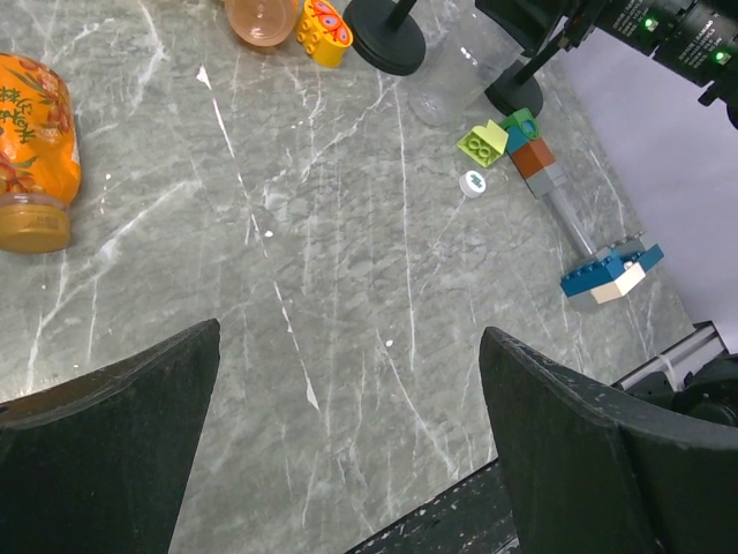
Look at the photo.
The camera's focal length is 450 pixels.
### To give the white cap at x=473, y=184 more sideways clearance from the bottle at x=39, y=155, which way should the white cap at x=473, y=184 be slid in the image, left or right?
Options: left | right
right

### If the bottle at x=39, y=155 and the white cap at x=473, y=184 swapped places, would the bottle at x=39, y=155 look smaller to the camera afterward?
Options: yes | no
yes

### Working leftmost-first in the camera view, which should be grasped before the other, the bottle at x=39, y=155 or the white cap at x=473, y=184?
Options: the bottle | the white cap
the bottle

